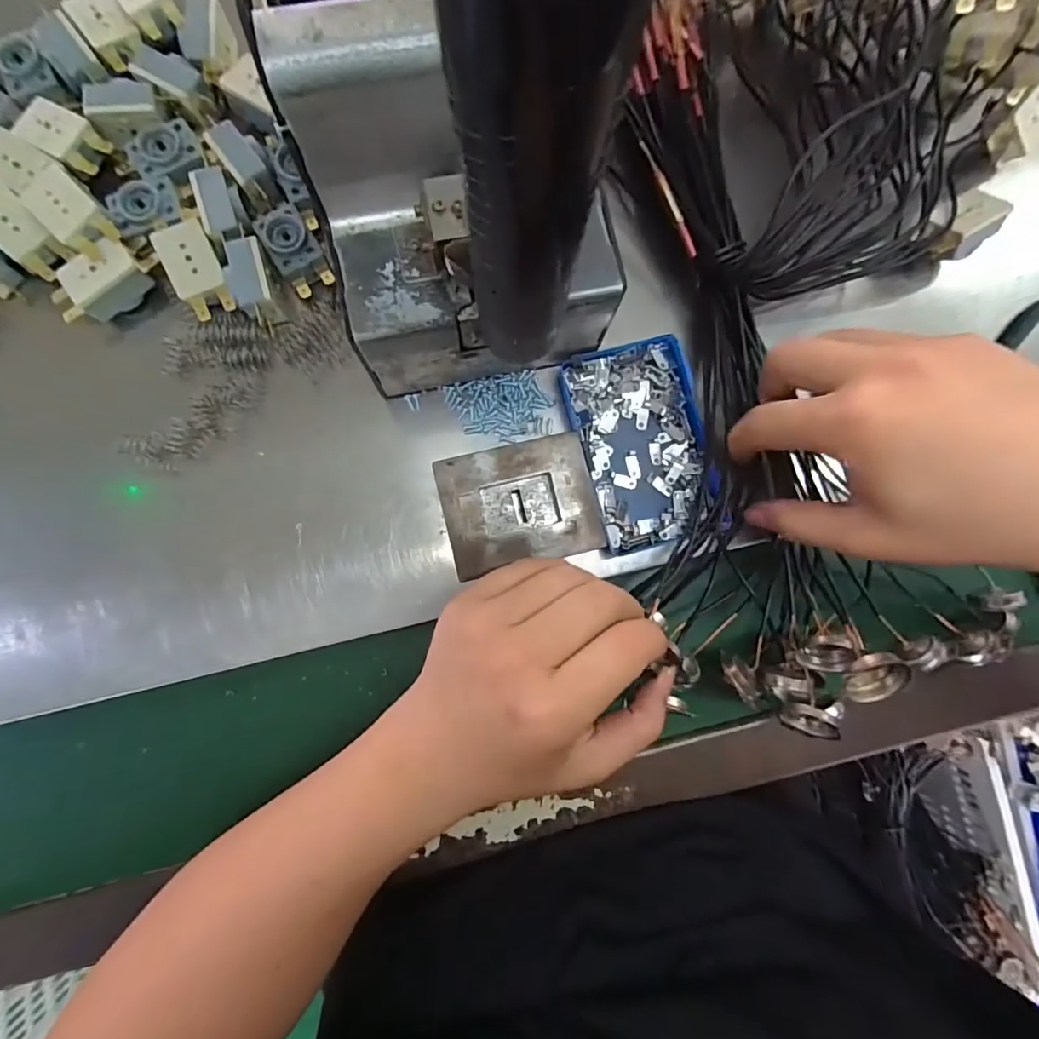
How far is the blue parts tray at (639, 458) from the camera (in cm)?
30.0
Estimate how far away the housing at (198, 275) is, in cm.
28.4
